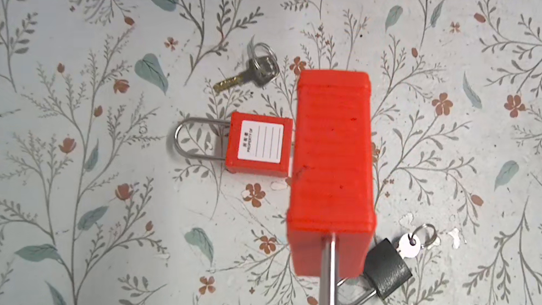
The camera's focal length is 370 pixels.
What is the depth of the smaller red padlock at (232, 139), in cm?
25.7
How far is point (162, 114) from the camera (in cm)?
28.4
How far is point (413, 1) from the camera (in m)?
0.325
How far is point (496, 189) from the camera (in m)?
0.297
